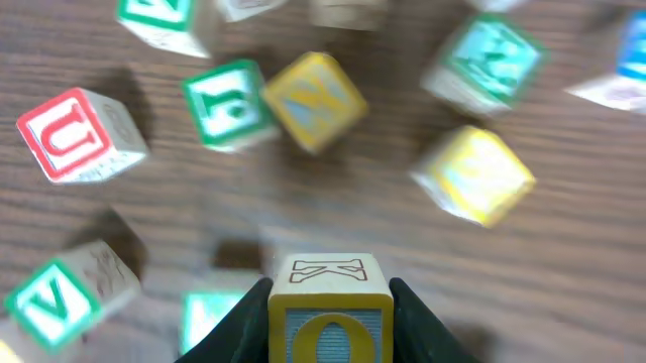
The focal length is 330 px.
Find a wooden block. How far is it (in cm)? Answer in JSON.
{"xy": [79, 131], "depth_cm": 13.3}
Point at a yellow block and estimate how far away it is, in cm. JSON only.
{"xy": [315, 100], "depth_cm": 13.5}
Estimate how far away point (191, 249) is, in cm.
16.6
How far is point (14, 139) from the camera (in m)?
0.162
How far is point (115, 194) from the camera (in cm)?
16.4
